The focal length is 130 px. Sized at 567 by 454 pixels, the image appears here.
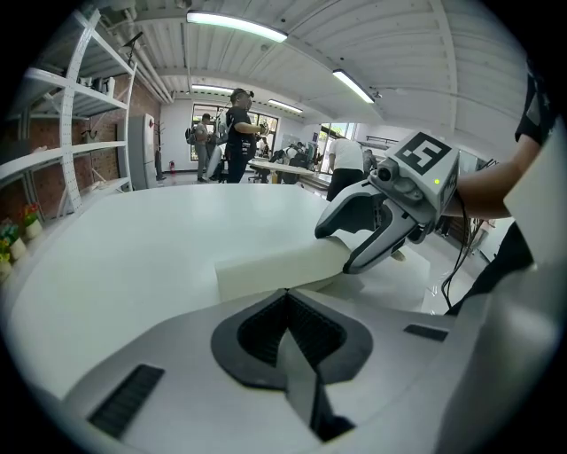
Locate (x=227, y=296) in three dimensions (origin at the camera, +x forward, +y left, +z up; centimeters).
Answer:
(9.5, 4.6, -5.7)

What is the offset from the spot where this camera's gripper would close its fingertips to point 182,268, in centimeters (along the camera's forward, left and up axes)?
(2.9, 13.6, 0.0)

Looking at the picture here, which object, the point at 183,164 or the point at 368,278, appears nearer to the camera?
the point at 368,278

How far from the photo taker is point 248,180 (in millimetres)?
4038

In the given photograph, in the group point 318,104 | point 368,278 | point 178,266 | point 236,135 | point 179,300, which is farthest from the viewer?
point 318,104

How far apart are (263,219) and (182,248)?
0.554ft

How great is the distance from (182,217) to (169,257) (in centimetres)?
11.9

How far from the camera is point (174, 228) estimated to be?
7.92 inches

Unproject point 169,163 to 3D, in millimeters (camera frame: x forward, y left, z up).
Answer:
(3739, 4211, 2282)

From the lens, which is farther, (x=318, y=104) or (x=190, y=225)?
(x=318, y=104)

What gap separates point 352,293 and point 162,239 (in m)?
0.291

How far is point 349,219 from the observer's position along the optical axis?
20.3 centimetres

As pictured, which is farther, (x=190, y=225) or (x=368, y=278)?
(x=190, y=225)

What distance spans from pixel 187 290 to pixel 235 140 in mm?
1767

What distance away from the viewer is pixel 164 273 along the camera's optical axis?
12.4 centimetres

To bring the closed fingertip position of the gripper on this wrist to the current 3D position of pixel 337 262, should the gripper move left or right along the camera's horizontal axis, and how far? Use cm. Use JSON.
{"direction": "right", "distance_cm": 5.4}

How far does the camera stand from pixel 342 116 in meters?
3.738

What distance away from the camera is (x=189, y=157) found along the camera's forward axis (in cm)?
412.6

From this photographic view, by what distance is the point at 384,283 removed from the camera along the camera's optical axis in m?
0.171

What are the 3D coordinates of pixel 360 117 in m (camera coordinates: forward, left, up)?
(3.283, -2.442, 3.513)

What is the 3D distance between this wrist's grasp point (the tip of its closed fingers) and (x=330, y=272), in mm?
49

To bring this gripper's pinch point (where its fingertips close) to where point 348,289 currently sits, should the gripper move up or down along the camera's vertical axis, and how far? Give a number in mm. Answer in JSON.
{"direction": "down", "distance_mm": 31}

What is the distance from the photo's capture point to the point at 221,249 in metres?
0.186

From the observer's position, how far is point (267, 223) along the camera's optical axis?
0.908 ft

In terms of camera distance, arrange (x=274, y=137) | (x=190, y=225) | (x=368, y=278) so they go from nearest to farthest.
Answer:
(x=368, y=278) → (x=190, y=225) → (x=274, y=137)

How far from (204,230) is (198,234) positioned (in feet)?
0.043

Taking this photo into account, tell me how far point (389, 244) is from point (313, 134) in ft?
23.656
